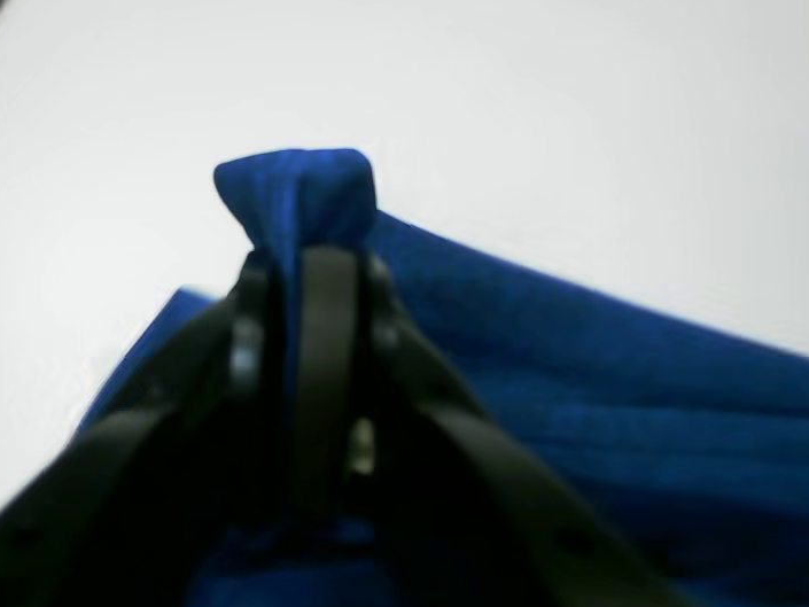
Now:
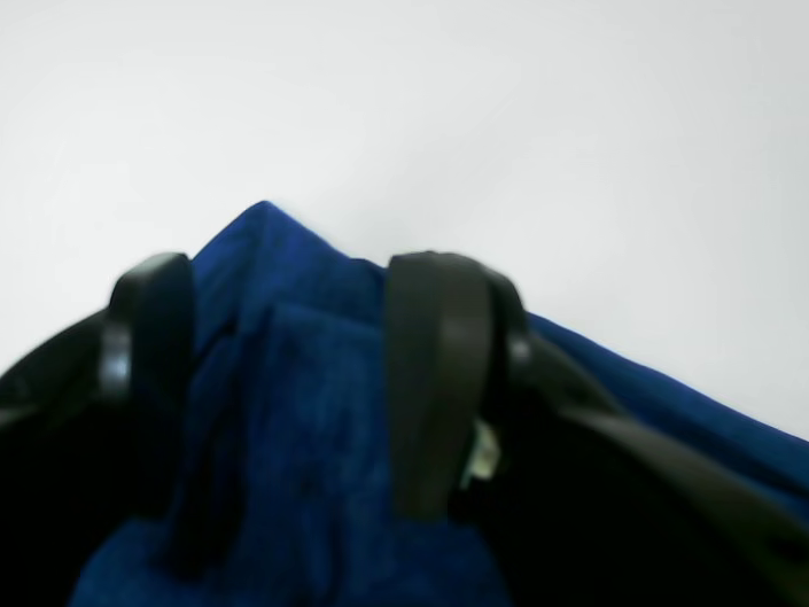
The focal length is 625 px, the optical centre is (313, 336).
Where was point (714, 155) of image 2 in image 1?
[621, 210]
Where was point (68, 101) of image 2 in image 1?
[42, 223]
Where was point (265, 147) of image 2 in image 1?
[216, 245]
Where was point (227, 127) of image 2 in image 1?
[181, 231]
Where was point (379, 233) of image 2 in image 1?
hidden
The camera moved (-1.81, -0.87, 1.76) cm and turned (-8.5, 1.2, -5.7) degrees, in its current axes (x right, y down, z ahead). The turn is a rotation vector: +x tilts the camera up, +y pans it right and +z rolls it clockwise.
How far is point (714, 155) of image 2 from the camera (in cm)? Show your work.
Match in image 1: (621, 210)
Lens distortion: small
With the camera's turn undone = (621, 210) rotated by (8.5, -1.2, 5.7) degrees = (632, 144)
Shift in x = 632 - 714 = -82 px
Pixels from centre = 632 - 313 = 319 px
Depth = (focal length · move right - pixels from centre · move ahead) / shift = (625 · (-1.81) - 319 · 1.76) / (-82) = (-1131.25 - 561.44) / (-82) = -1692.69 / (-82) = 20.6 cm
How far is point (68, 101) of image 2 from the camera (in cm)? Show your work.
Match in image 1: (42, 223)
Lens distortion: small
With the camera's turn undone = (42, 223) rotated by (8.5, -1.2, 5.7) degrees = (32, 93)
Shift in x = 32 - 68 = -36 px
Pixels from centre = 32 - 313 = -281 px
Depth = (focal length · move right - pixels from centre · move ahead) / shift = (625 · (-1.81) - (-281) · 1.76) / (-36) = (-1131.25 - (-494.56)) / (-36) = -636.69 / (-36) = 17.7 cm
